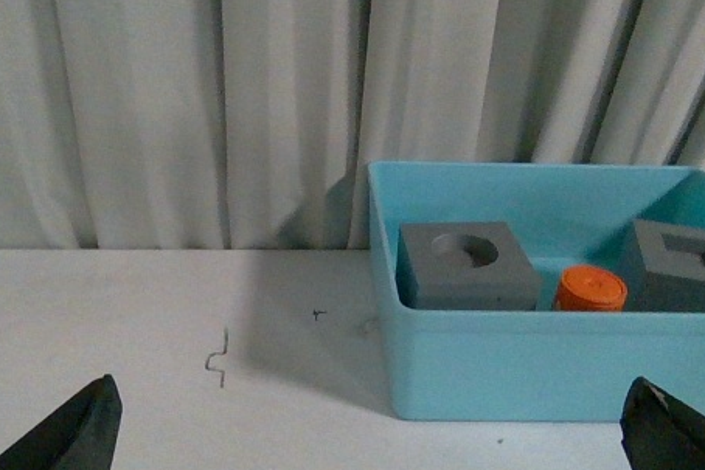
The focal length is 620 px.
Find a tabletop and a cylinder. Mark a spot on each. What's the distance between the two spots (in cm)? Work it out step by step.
Tabletop: pixel (219, 359), depth ≈ 50.0 cm
Cylinder: pixel (592, 287), depth ≈ 45.9 cm
Gap in the image plane ≈ 28.8 cm
Depth gap = 50.0 - 45.9 = 4.1 cm
Straight-line distance = √(gap in the image plane² + depth gap²) = √(28.8² + 4.1²) = 29.1 cm
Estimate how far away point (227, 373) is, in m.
0.486
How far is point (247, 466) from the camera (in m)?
0.410
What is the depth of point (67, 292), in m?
0.574
